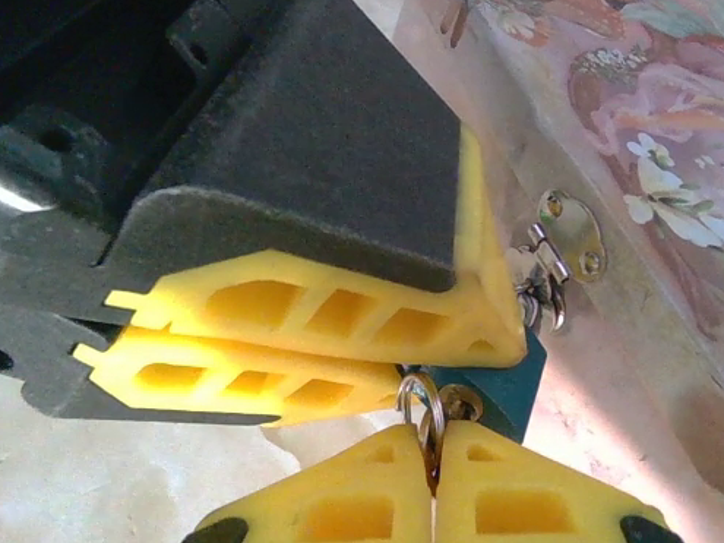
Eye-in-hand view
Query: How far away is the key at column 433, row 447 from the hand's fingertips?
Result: Roughly 12mm.
